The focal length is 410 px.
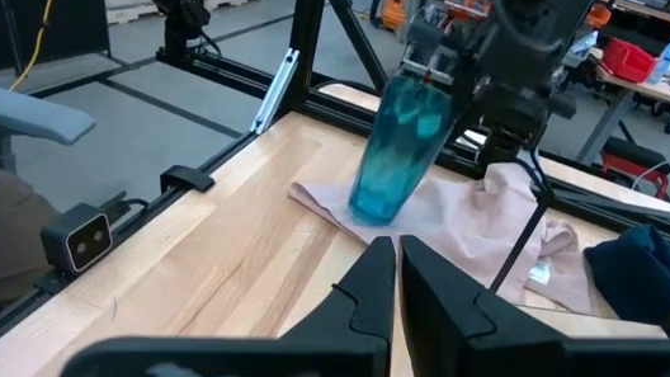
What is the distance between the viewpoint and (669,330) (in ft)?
1.323

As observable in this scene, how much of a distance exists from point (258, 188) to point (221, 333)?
0.211 m

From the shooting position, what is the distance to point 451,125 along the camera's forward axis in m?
0.417

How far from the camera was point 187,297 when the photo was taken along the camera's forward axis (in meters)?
0.384

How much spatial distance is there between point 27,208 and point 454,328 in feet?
2.701

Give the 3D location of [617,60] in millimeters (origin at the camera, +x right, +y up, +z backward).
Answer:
(1302, 591, -1808)

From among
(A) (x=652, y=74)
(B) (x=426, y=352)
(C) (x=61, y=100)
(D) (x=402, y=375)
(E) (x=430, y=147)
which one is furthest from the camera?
(C) (x=61, y=100)

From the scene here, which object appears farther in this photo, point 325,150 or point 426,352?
point 325,150

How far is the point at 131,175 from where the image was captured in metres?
1.785

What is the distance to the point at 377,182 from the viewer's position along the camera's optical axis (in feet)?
1.514

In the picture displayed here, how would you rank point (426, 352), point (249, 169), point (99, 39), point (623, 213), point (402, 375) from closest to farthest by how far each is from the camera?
point (426, 352) → point (402, 375) → point (249, 169) → point (623, 213) → point (99, 39)

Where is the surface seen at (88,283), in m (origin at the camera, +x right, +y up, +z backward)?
(-0.219, -0.085, -0.375)

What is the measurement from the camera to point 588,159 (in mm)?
2331

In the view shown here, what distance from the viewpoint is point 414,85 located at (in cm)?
39.8

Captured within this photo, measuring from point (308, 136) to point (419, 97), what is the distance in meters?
0.289

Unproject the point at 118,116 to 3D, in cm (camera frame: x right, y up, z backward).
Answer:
(-110.0, 36.9, -213.1)

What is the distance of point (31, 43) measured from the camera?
225.0cm

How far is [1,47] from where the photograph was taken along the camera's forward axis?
213.4cm

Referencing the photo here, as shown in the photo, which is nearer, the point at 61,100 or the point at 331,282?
the point at 331,282

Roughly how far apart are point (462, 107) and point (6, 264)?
699 millimetres

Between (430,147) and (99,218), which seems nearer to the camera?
(99,218)

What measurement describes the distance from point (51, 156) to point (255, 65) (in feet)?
4.879

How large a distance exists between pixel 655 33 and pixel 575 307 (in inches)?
150.30
